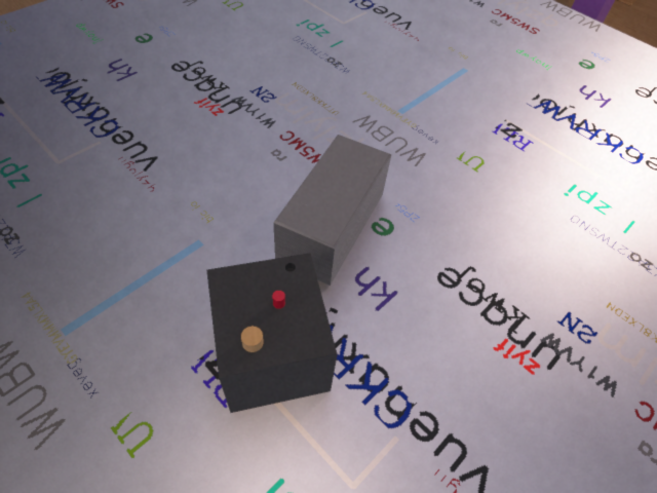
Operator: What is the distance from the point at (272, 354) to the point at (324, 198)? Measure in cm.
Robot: 12 centimeters
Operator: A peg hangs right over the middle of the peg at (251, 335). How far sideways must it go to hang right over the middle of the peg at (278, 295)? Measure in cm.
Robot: 3 centimeters
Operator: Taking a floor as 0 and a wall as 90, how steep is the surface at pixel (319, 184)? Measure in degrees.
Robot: 0 degrees
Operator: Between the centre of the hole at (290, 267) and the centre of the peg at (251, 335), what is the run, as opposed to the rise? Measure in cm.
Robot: 5 centimeters
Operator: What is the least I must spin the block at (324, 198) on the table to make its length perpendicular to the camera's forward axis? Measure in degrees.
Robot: 64 degrees
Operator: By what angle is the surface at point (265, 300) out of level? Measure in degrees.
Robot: 0 degrees
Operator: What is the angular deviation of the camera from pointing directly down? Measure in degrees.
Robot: 36 degrees
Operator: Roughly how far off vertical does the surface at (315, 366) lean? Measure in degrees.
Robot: 0 degrees
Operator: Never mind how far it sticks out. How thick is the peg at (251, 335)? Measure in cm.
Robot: 1 centimeter
